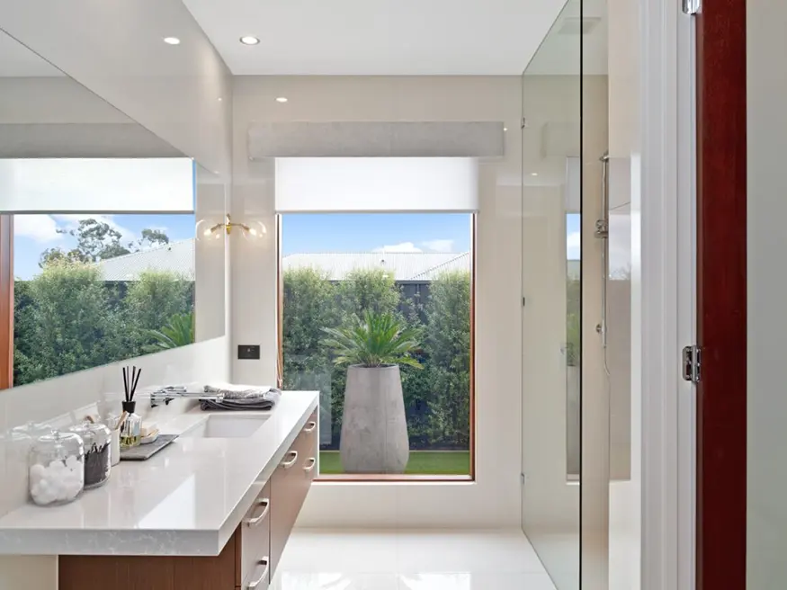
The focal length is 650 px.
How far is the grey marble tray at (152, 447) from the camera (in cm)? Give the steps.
Endpoints: (120, 460), (178, 436)
Real span ≈ 20.1 cm
Span in the image = √((178 - 120)² + (460 - 436)²) = 63 px
Distance from the camera = focal length × real span / span in the image = 650 × 20.1 / 63 = 207.4 cm
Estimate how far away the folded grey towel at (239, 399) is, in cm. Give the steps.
Endpoints: (199, 399), (278, 399)
Real span ≈ 34.6 cm
Span in the image = 278 - 199 = 79 px
Distance from the camera = focal length × real span / span in the image = 650 × 34.6 / 79 = 284.7 cm
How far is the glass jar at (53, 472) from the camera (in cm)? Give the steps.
Endpoints: (54, 431), (54, 504)
Real span ≈ 18.1 cm
Span in the image = 504 - 431 = 73 px
Distance from the camera = focal length × real span / span in the image = 650 × 18.1 / 73 = 161.2 cm
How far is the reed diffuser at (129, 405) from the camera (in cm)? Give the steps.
Endpoints: (131, 366), (130, 447)
Real span ≈ 26.0 cm
Span in the image = √((131 - 130)² + (447 - 366)²) = 81 px
Distance from the camera = focal length × real span / span in the image = 650 × 26.0 / 81 = 208.6 cm
